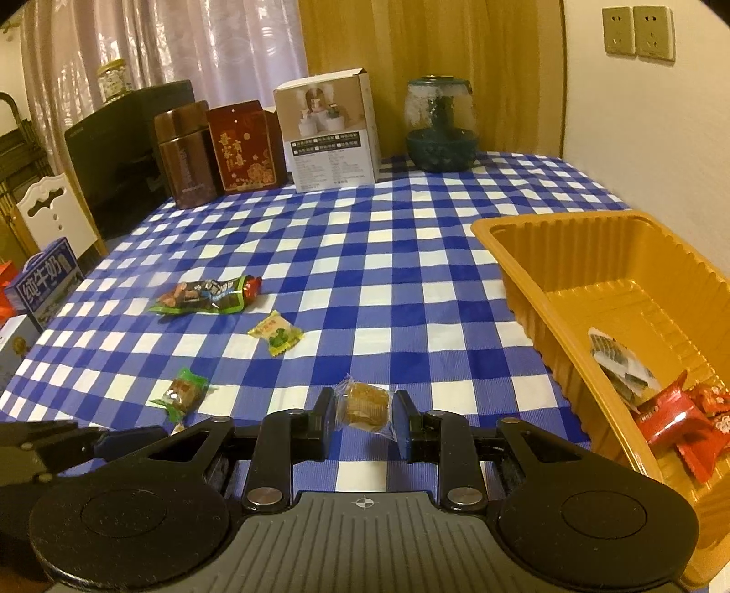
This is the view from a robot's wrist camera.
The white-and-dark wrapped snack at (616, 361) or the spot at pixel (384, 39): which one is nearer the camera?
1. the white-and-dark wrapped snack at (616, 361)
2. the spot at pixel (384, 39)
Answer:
1
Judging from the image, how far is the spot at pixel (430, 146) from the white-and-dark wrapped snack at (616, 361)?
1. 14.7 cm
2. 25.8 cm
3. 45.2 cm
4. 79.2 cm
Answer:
3
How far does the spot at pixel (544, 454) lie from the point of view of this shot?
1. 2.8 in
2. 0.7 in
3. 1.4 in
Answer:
1
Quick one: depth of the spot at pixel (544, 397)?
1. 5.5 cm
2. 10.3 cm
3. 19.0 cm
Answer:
3
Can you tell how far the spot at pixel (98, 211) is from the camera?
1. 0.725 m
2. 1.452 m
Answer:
1
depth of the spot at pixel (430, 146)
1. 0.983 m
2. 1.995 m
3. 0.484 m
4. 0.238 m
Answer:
3
